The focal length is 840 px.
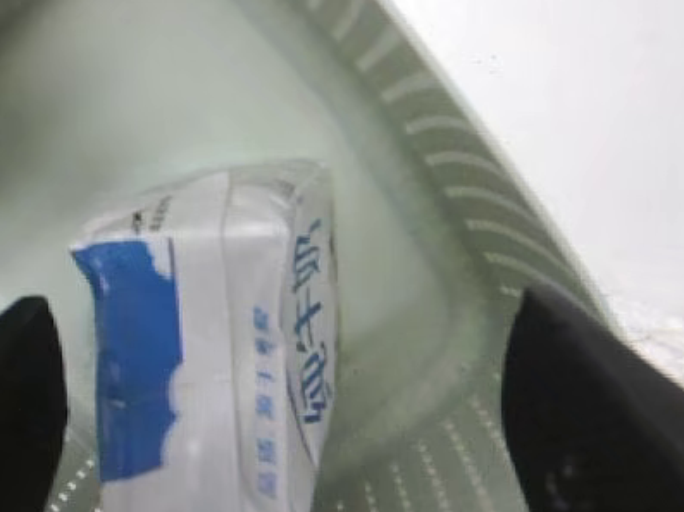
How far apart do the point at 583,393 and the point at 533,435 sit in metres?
0.02

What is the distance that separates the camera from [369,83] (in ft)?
0.99

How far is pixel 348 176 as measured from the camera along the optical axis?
1.040 ft

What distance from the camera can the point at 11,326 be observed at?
106 mm

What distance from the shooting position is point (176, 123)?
1.033ft

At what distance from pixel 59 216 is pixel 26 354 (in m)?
0.23

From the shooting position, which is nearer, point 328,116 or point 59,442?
point 59,442

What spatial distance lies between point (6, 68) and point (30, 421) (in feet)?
0.78

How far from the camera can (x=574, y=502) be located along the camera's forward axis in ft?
0.34

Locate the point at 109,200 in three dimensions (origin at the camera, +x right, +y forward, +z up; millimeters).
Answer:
(-89, 318, 21)

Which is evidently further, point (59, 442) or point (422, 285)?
point (422, 285)

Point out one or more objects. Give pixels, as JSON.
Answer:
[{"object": "milk", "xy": [212, 392]}]

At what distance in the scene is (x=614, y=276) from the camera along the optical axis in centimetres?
33.3

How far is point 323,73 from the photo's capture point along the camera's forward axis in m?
0.31

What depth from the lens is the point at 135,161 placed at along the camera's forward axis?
31.6 cm

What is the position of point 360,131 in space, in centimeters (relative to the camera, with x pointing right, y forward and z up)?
(0.7, 31.2, 4.6)

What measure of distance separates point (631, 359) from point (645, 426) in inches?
0.61
